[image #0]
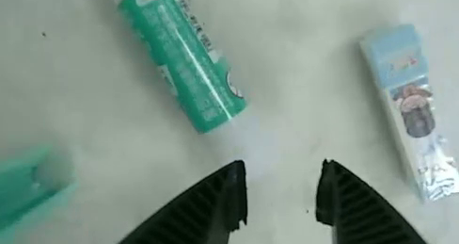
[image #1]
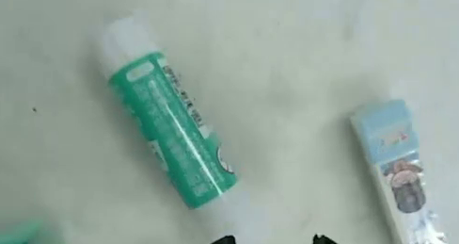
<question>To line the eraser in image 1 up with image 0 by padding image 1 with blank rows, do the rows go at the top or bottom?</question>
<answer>Bottom.</answer>
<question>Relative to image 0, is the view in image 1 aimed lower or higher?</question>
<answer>Higher.</answer>
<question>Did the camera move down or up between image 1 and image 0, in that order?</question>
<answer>Down.</answer>
